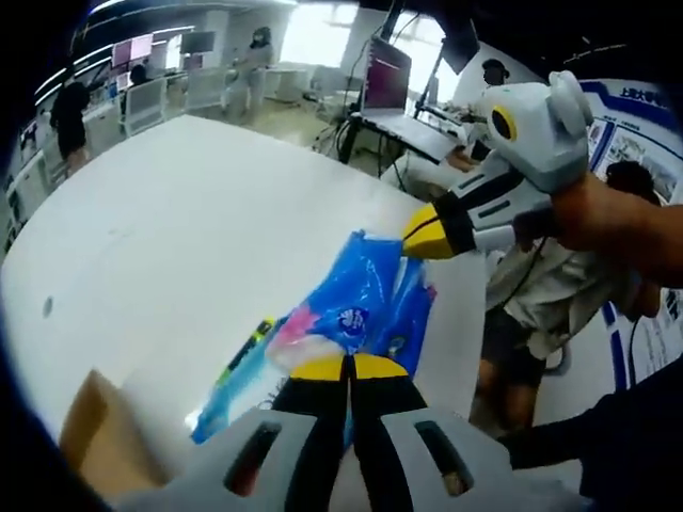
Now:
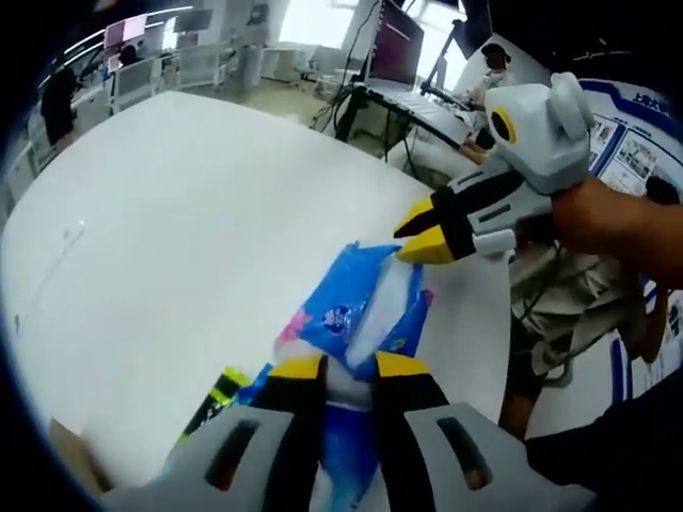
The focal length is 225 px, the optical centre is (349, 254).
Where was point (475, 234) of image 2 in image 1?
moved
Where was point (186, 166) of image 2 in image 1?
[221, 184]
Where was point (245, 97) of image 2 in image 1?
[250, 118]
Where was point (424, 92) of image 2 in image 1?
[418, 111]
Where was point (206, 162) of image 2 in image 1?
[238, 181]
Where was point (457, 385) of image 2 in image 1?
[436, 341]
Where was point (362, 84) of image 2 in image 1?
[358, 114]
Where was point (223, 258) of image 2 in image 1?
[262, 249]
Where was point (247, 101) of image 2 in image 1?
[252, 123]
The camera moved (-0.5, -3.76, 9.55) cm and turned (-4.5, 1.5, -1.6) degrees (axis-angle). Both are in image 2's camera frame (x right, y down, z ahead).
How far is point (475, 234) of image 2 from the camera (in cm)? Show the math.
Match in image 1: it moved, so can't triangulate
Depth ≈ 13.9 cm
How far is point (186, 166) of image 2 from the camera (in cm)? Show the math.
Match in image 1: (221, 184)
Lens distortion: too large to triangulate
Depth ≈ 25.4 cm
